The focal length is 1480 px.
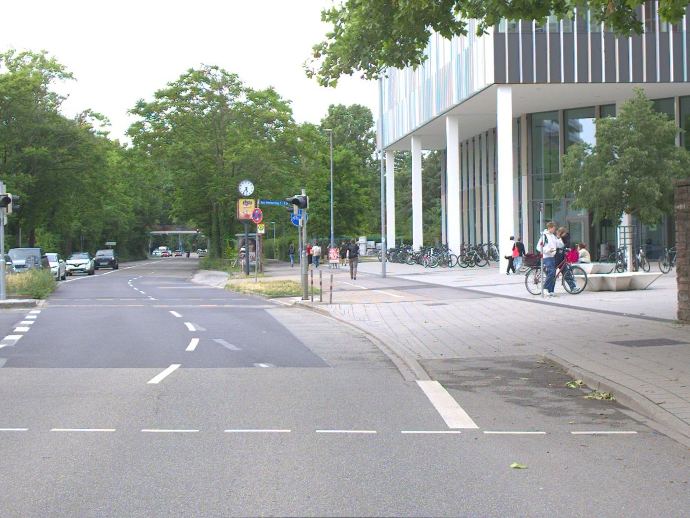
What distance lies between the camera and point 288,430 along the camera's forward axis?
12.4 metres

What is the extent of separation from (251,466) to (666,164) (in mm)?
39112

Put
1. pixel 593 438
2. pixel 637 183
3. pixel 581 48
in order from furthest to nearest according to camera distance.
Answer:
1. pixel 581 48
2. pixel 637 183
3. pixel 593 438

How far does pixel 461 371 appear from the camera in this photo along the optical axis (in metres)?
17.9

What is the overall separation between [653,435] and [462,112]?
6638 cm

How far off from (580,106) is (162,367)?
196 ft

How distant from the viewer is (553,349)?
20726mm

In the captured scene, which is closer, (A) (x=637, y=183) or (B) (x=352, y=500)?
(B) (x=352, y=500)

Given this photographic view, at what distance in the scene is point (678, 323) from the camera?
80.2ft

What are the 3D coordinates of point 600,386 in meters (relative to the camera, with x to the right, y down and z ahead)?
(2.81, 1.40, 16.28)

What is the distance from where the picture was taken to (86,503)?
28.2 ft

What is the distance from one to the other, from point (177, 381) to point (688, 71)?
5089 cm

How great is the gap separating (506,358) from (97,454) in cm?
973

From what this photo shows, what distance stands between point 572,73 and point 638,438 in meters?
52.9

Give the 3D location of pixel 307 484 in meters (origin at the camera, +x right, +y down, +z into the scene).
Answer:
(-0.24, 1.43, 9.43)

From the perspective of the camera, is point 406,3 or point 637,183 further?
point 637,183

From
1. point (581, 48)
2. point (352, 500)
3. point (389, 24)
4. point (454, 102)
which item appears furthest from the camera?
point (454, 102)

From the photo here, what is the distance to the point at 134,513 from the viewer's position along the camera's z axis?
8.28 metres

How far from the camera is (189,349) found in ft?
72.9

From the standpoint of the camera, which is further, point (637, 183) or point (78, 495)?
point (637, 183)

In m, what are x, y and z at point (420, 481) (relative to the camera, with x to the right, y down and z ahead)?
(0.49, 1.44, 9.63)

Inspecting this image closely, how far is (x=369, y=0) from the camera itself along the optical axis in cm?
1869

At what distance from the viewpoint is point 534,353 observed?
2006 cm
